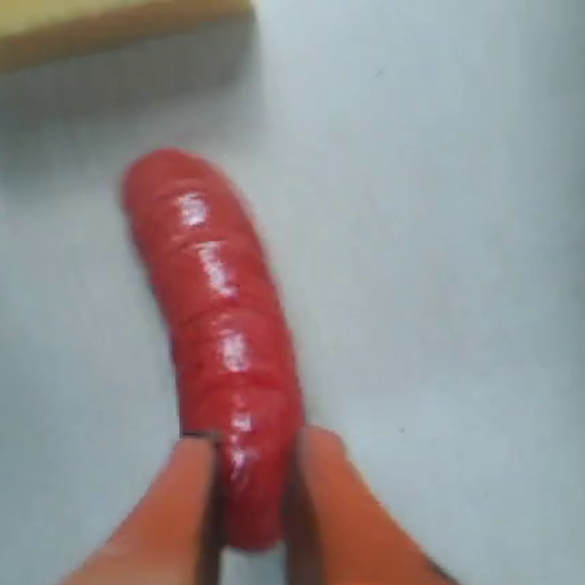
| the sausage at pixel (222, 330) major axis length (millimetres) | 94 |
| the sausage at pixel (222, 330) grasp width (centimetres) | 2.7 |
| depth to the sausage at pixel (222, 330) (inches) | 5.6 |
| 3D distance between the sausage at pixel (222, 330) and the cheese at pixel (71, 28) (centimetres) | 7.0 |
